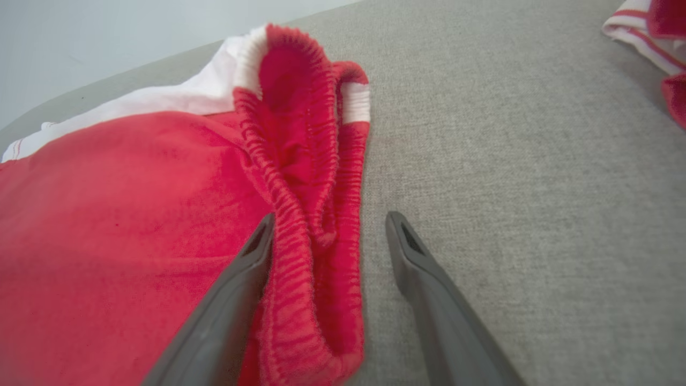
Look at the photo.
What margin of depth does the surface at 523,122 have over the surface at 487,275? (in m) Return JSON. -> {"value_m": 0.026}
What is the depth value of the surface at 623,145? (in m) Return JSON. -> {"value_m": 0.087}
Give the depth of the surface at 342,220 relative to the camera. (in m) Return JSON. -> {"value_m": 0.097}
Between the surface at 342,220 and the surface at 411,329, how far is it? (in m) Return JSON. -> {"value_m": 0.041}
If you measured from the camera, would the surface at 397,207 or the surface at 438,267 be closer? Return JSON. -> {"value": "surface at 438,267"}
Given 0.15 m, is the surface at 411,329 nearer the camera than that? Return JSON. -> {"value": true}
